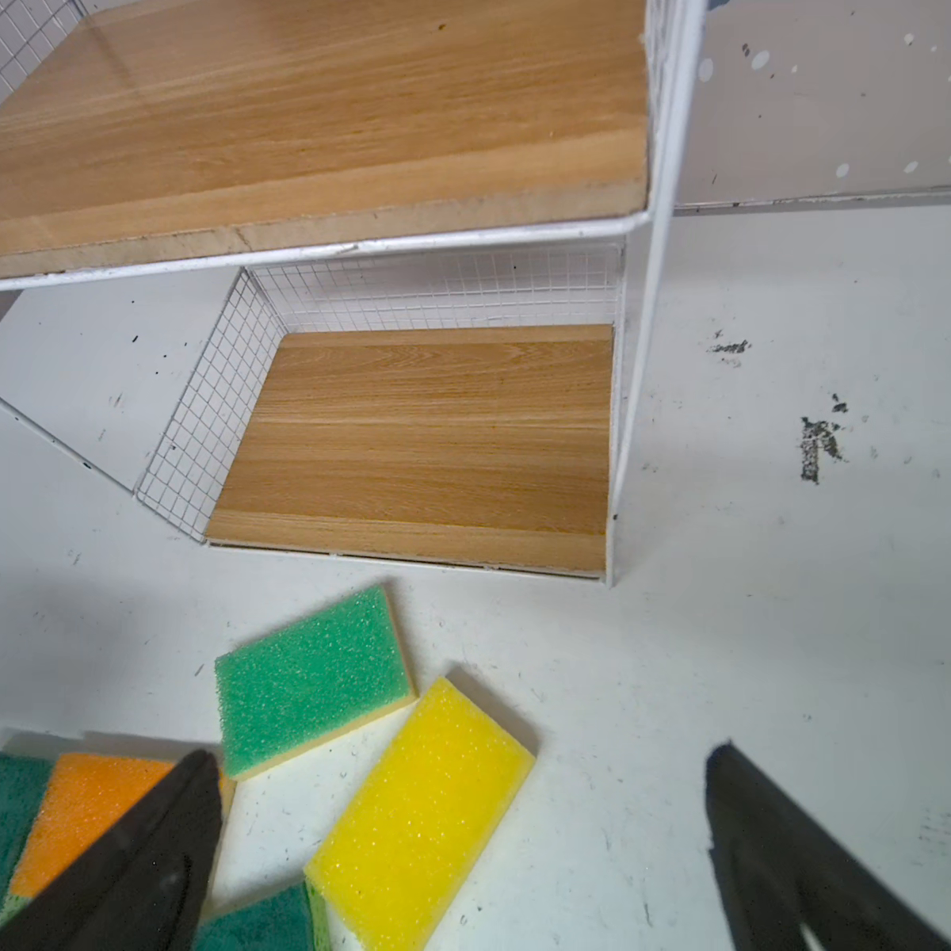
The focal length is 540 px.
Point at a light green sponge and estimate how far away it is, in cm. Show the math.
Pixel: (318, 678)
Endpoints: (221, 722), (398, 642)
Apparent span = √((398 − 221)² + (722 − 642)²) = 194 px
Real span ≈ 11.6 cm
Depth = focal length × real span / apparent span = 540 × 11.6 / 194 = 32.3 cm
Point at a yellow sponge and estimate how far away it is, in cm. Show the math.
Pixel: (392, 863)
Endpoints: (362, 785), (474, 862)
Apparent span = √((474 − 362)² + (862 − 785)²) = 136 px
Real span ≈ 6.8 cm
Depth = focal length × real span / apparent span = 540 × 6.8 / 136 = 27.0 cm
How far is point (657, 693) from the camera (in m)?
0.301
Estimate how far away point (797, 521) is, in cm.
33.0
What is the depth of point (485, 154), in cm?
14.0
